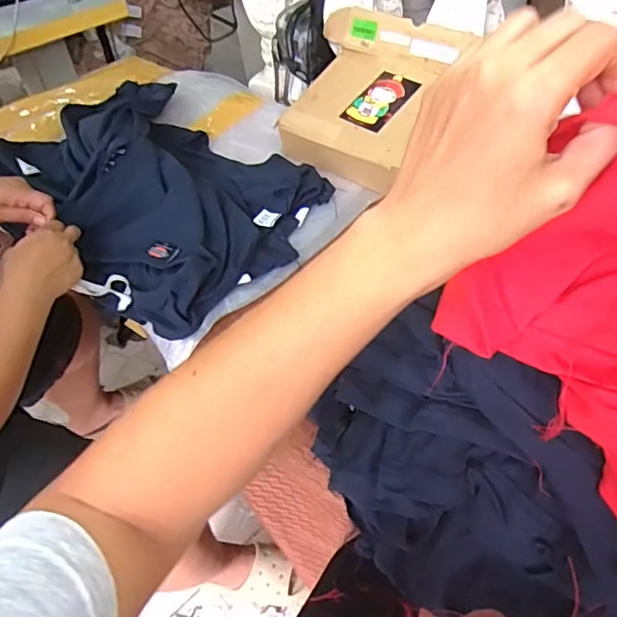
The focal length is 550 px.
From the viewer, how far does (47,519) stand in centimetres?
28.5

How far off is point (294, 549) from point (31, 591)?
0.738 metres

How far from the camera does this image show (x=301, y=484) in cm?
80.9

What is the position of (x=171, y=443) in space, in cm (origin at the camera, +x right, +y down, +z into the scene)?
(-6.4, 6.4, 28.3)

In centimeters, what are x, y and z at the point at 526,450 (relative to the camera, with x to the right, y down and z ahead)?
(14.2, 9.1, 35.3)

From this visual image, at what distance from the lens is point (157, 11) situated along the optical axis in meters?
1.680

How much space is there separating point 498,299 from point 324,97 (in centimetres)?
65.6

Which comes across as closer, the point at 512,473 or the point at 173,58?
the point at 512,473

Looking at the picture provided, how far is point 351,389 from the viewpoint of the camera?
18.44 inches

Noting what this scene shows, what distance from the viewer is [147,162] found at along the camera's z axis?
2.728 feet

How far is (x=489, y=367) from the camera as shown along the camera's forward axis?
1.248 feet

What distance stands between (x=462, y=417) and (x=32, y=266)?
0.526m

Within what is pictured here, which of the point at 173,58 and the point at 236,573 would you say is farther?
the point at 173,58

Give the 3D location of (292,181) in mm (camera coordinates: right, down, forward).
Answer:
(-22, -188, 812)

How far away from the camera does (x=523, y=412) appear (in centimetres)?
35.9

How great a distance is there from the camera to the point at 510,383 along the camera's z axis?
0.368 metres

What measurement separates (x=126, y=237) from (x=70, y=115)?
38.5cm

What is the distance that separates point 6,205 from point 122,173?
0.161 m

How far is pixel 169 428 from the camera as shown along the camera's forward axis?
0.283 metres

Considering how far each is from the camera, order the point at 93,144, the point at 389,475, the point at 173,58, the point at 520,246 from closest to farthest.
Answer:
the point at 520,246 < the point at 389,475 < the point at 93,144 < the point at 173,58

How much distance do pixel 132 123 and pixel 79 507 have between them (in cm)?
75.3

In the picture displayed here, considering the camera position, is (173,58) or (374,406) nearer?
(374,406)

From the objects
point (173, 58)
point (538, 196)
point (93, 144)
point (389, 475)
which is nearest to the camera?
point (538, 196)
